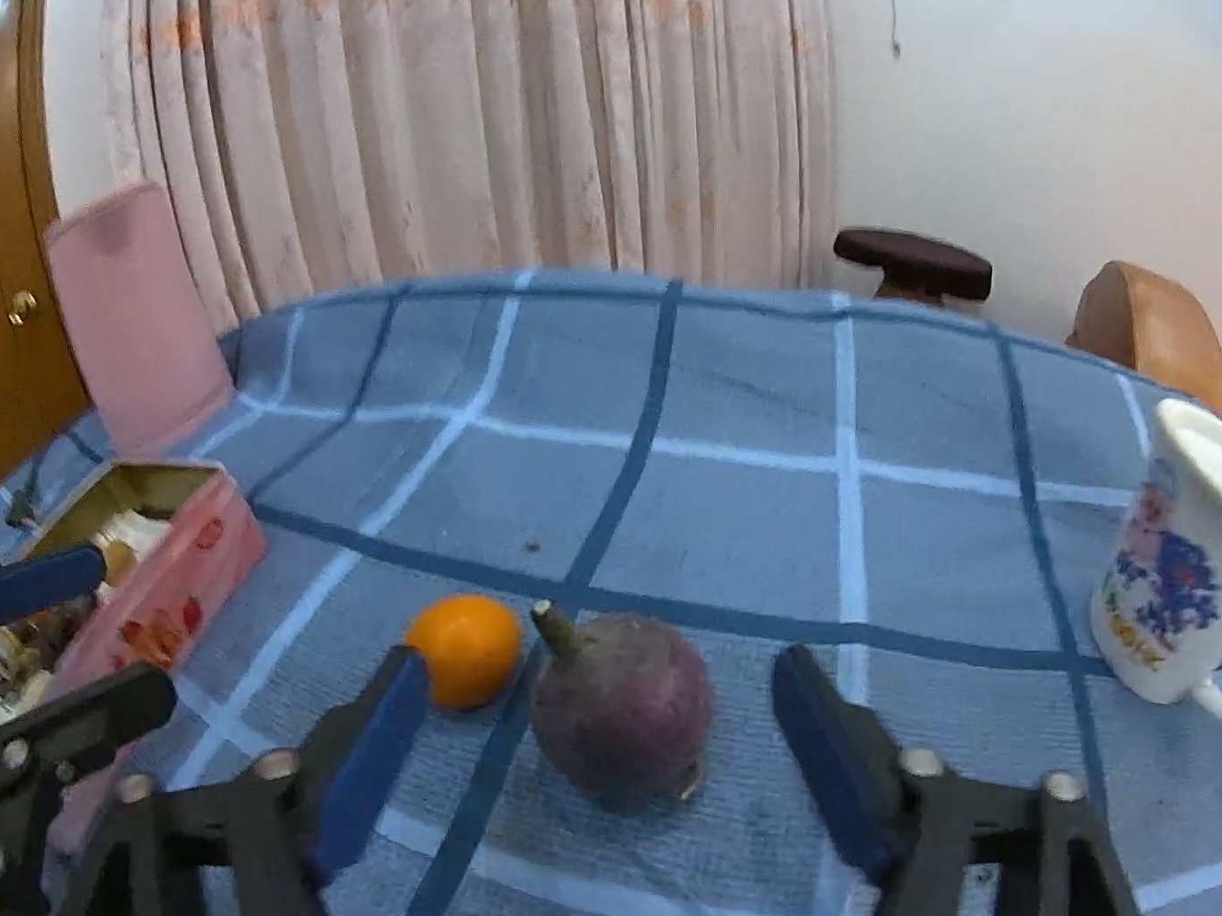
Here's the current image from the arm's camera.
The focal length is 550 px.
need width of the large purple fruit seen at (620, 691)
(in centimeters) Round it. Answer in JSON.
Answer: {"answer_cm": 5}
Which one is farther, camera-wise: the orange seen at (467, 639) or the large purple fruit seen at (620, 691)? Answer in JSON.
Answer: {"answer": "orange"}
